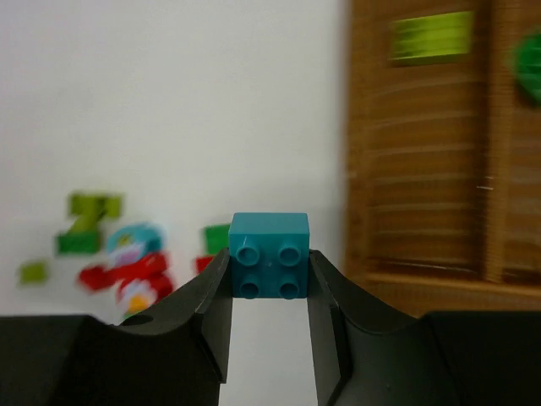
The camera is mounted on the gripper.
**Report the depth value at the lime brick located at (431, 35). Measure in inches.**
~10.3 in

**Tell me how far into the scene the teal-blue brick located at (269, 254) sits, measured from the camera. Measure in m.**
~0.130 m

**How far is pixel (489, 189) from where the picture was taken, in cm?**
~22.7 cm

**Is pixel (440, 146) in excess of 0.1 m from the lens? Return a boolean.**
true

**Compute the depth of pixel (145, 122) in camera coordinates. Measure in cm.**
~40.8 cm

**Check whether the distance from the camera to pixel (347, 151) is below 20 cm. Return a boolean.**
false

